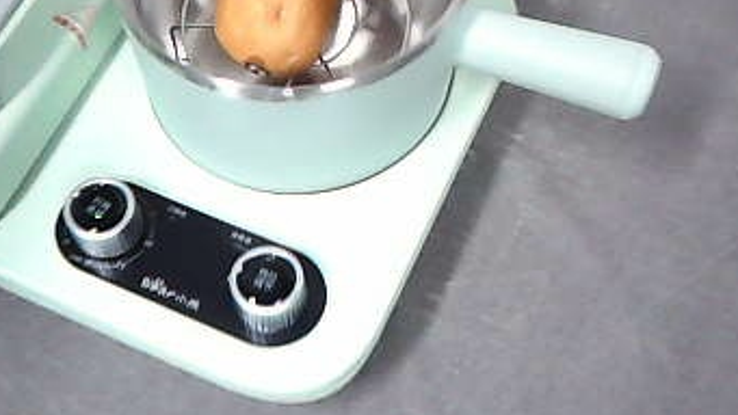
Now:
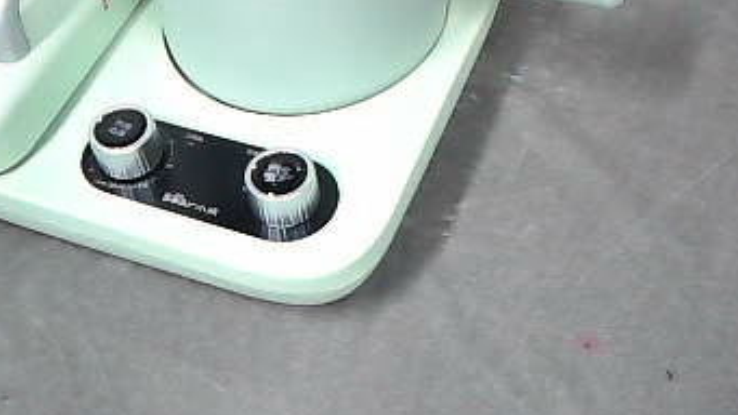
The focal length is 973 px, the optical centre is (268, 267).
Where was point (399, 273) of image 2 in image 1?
[381, 357]
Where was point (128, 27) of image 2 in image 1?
[108, 63]
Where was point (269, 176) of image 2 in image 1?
[256, 282]
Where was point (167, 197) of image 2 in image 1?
[146, 283]
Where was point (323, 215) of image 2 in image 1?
[309, 319]
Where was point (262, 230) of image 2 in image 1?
[246, 332]
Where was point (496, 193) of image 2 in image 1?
[486, 272]
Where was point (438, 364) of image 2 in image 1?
out of view
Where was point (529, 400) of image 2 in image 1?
out of view
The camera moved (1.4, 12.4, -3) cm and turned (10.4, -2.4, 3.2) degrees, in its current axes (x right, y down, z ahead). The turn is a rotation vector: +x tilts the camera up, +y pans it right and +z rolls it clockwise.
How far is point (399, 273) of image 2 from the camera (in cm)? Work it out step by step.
Match in image 1: (381, 357)
Lens distortion: small
Without the rotation = (381, 357) rotated by (-10.4, 2.4, -3.2) degrees = (437, 533)
Disparity in y = 533 - 273 = 260 px
Pixels from centre = 533 - 267 = 266 px
Depth = (focal length × move down - pixels from centre × move ahead) / disparity = (973 × 12.4 - 266 × (-3)) / 260 = (12065.2 - (-798)) / 260 = 12863.2 / 260 = 49.5 cm
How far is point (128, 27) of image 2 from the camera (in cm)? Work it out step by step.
Match in image 1: (108, 63)
Lens distortion: small
Without the rotation = (108, 63) rotated by (-10.4, 2.4, -3.2) degrees = (147, 251)
Disparity in y = 251 - 27 = 224 px
Pixels from centre = 251 - 267 = -16 px
Depth = (focal length × move down - pixels from centre × move ahead) / disparity = (973 × 12.4 - (-16) × (-3)) / 224 = (12065.2 - 48) / 224 = 12017.2 / 224 = 53.6 cm
